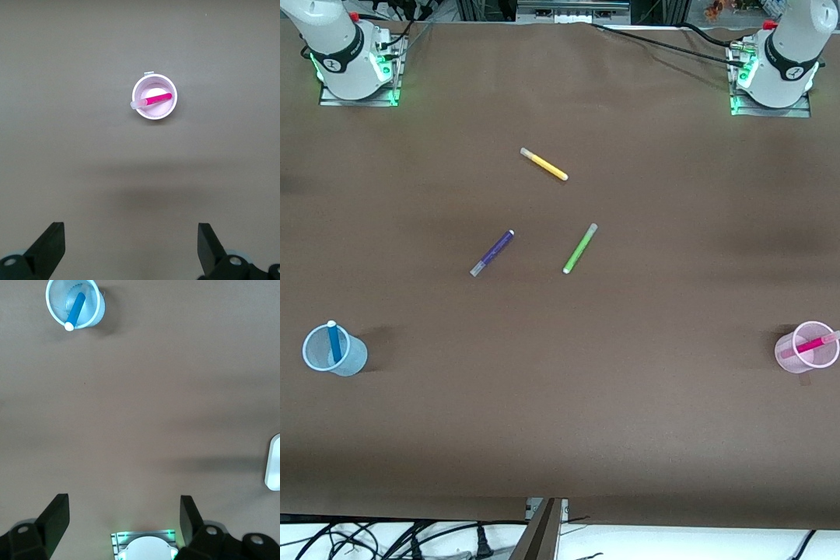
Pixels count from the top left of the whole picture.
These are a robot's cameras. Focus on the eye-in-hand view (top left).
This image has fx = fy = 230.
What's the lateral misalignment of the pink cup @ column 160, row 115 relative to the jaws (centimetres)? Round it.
My estimate is 4 centimeters to the right.
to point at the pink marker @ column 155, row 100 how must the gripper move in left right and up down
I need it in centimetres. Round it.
3 centimeters to the right and 12 centimeters up.
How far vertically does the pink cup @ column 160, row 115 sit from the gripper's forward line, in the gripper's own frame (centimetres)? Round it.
9 centimeters up in the wrist view.
